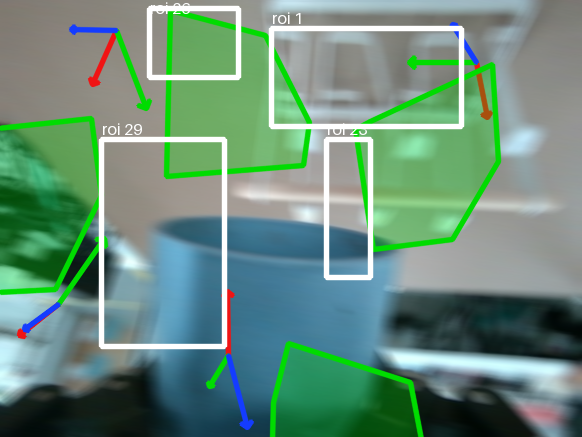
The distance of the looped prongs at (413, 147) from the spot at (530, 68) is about 223 millimeters.
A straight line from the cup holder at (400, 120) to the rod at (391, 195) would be 193 millimeters long.
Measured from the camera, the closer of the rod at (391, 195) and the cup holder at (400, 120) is the rod.
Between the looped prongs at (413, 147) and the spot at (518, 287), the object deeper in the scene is the spot at (518, 287).
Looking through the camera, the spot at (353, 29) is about 340 millimeters away.
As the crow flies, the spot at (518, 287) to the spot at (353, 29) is 817 millimeters.
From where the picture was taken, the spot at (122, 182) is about 608 millimeters away.
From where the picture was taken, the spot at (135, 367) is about 122 millimeters away.
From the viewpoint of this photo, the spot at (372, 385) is 107 millimeters away.
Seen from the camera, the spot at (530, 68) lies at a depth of 363 millimeters.
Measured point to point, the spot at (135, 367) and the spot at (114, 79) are 401 millimeters apart.
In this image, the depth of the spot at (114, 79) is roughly 417 millimeters.
